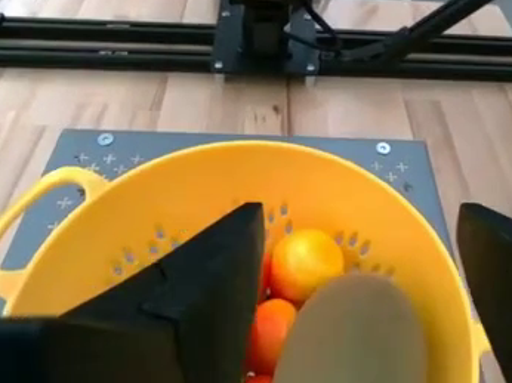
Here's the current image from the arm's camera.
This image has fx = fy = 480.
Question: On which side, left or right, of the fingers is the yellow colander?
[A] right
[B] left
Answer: [B] left

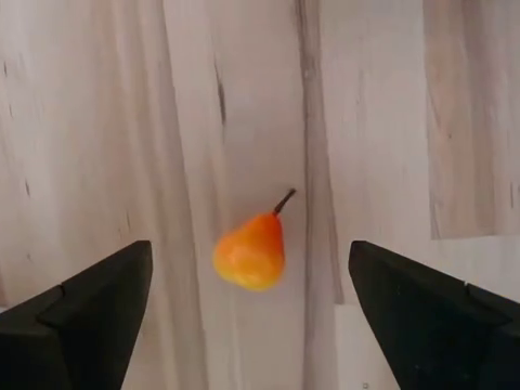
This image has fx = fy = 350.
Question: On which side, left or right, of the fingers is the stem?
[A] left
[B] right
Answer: [B] right

